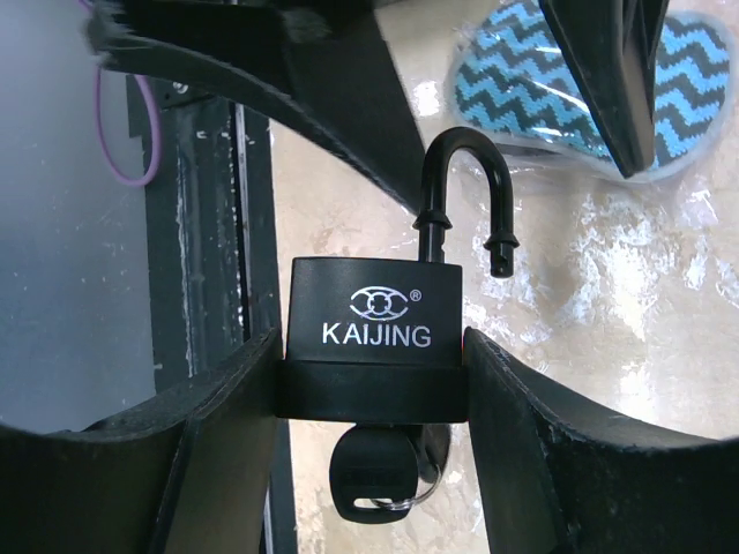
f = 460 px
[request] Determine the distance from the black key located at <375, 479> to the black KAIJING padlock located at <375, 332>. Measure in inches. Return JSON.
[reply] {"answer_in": 1.7}
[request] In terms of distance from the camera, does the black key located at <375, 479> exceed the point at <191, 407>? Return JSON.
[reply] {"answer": true}
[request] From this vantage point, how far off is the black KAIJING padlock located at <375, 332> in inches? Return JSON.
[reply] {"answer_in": 5.1}
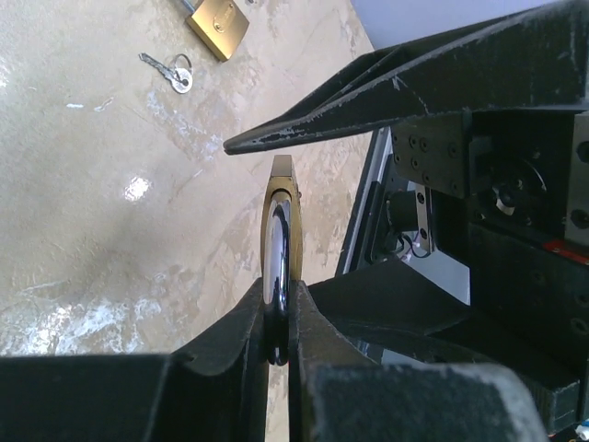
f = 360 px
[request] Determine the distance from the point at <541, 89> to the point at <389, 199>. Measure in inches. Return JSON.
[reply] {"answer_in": 18.4}
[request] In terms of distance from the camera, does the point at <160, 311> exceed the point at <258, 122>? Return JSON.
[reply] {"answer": false}
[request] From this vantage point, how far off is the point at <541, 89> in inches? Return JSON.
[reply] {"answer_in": 3.3}
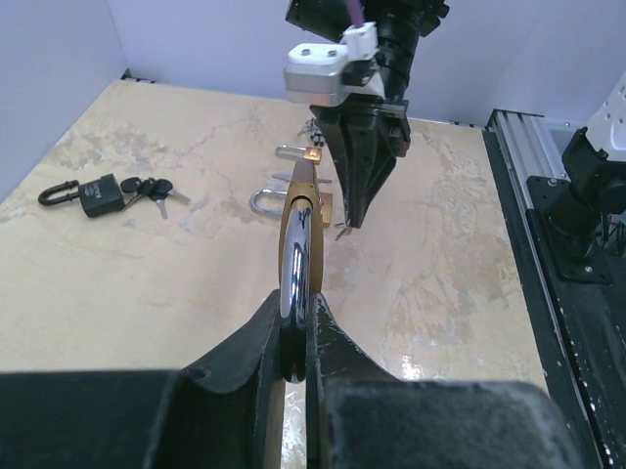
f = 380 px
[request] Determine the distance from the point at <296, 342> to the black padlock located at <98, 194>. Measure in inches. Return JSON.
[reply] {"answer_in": 19.2}
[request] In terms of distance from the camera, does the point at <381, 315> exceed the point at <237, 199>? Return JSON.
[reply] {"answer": false}
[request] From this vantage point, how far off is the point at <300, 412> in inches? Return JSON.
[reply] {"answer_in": 14.7}
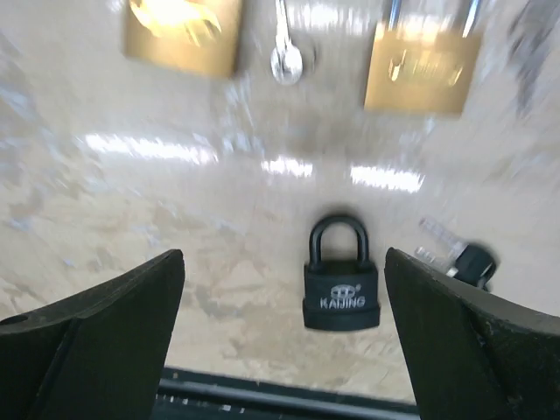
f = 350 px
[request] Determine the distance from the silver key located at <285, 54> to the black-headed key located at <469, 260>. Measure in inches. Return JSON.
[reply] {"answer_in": 7.3}
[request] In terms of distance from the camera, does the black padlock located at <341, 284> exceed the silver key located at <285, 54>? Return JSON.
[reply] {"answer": true}
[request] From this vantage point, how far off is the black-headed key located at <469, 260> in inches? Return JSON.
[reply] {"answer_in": 9.5}
